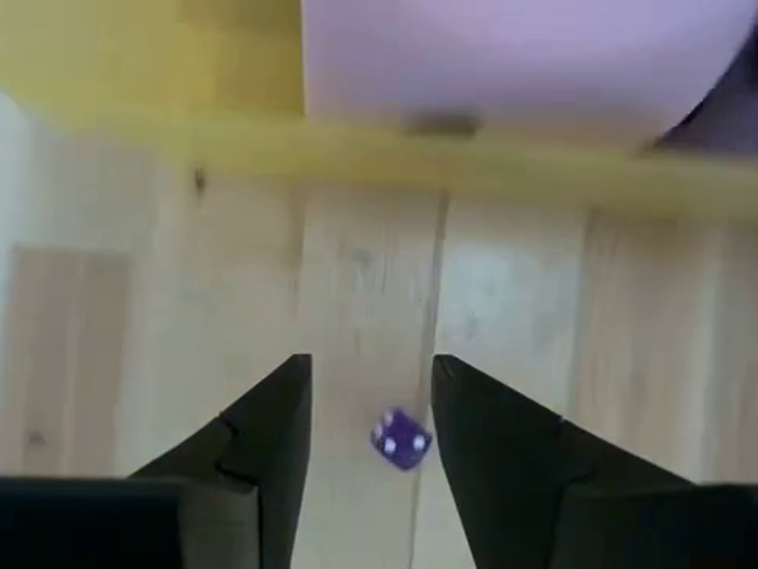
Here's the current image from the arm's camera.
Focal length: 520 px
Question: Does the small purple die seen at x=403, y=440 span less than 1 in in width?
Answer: yep

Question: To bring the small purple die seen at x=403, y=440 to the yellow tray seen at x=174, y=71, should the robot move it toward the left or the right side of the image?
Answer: left

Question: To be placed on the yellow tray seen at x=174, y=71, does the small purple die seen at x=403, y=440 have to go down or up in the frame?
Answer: up

